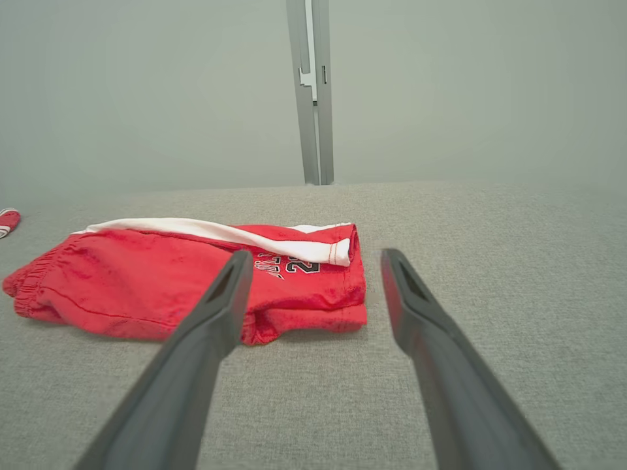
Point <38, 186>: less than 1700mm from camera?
Yes.
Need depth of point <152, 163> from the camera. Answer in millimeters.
815mm.
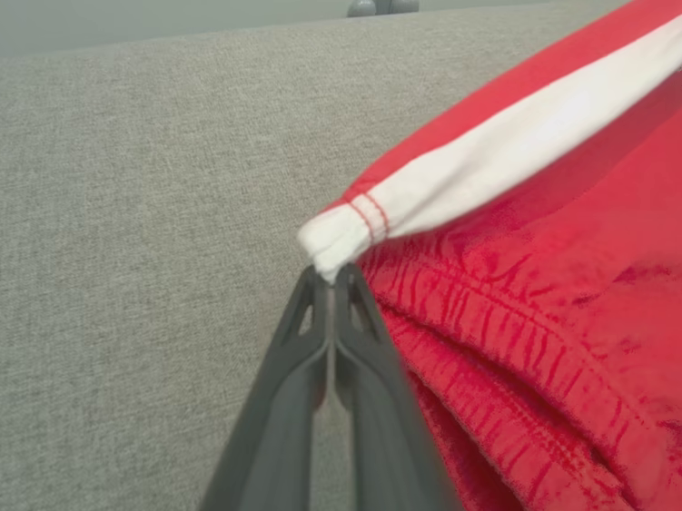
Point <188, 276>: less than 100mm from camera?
No.
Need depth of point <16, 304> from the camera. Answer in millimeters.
147mm.
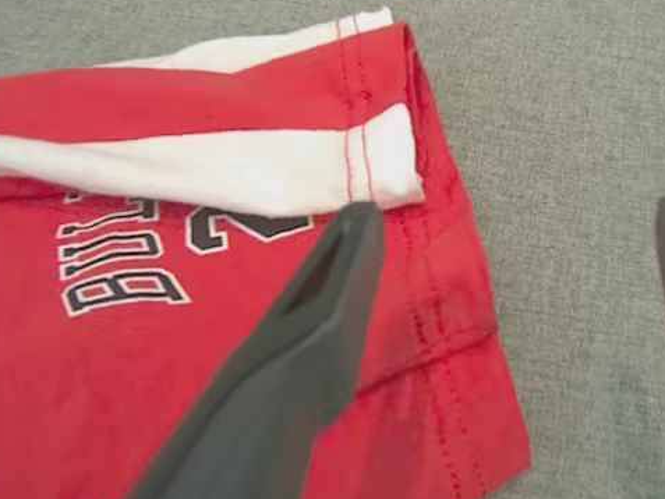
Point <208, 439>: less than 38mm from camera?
No.
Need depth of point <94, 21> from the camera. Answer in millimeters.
242mm.
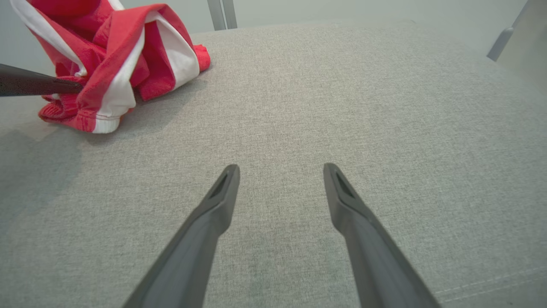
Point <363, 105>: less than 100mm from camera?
No.
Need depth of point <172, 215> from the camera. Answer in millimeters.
163mm.
